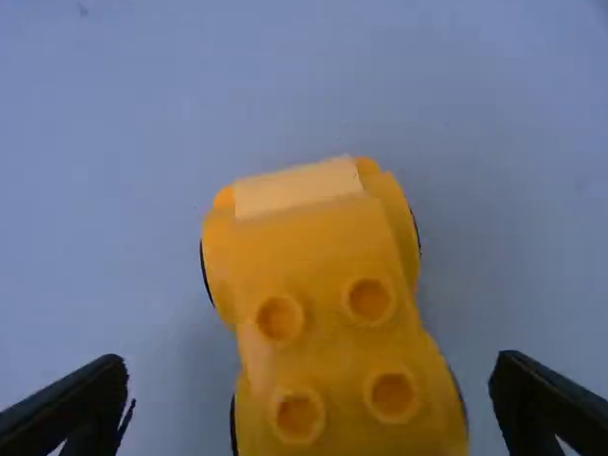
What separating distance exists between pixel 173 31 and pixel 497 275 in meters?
0.154

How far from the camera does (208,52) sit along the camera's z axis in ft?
0.497

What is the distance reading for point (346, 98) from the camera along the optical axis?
14.7 centimetres

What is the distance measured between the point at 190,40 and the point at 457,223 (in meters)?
0.124

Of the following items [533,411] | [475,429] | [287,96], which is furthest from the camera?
[287,96]

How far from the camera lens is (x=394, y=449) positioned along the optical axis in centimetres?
7.1

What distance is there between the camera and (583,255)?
135 millimetres

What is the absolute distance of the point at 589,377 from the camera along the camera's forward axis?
0.129 m

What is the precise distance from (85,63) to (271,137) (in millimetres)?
79

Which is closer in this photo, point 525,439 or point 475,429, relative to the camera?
point 525,439

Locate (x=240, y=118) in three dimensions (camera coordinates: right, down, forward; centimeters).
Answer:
(-2.4, -4.2, 14.7)

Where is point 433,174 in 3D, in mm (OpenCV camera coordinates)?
(48, -20, 140)

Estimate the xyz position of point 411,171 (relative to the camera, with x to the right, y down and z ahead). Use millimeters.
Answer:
(39, -21, 141)

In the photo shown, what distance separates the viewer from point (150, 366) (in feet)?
0.433

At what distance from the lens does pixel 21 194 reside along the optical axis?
0.143 meters

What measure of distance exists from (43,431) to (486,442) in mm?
127

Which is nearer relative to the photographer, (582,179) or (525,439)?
(525,439)

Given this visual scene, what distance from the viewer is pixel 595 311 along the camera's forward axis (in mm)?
132

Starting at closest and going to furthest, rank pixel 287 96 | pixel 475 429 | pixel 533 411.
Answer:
1. pixel 533 411
2. pixel 475 429
3. pixel 287 96

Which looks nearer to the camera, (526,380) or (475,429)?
(526,380)

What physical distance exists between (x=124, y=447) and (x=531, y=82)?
19.7 cm

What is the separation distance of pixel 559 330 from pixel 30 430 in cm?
15.1

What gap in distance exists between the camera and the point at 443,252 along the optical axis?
136mm
